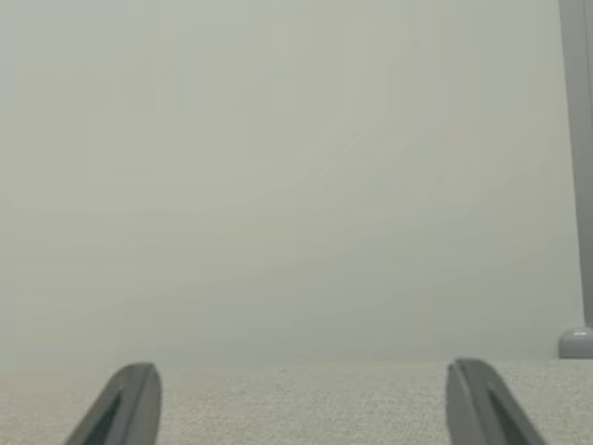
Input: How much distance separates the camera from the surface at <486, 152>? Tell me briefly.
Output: 634 mm or so.
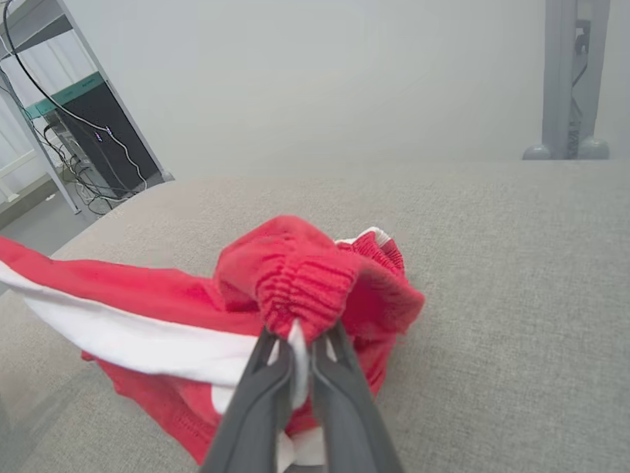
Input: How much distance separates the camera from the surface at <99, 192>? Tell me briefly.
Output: 1545 mm or so.
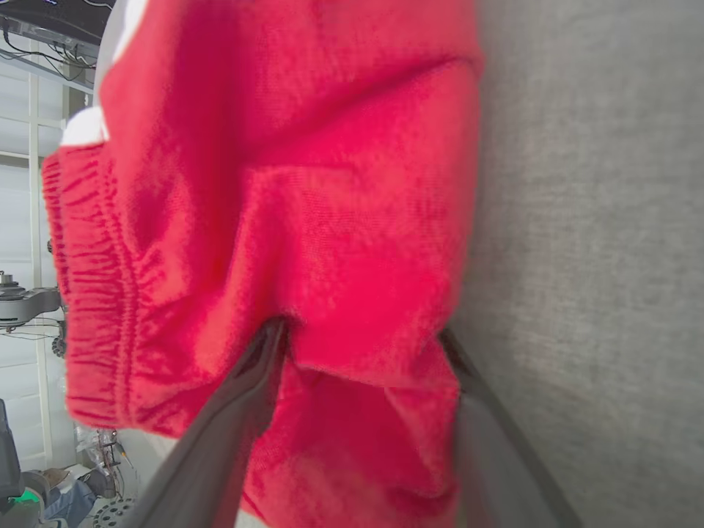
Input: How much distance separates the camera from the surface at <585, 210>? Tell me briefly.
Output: 68 mm or so.
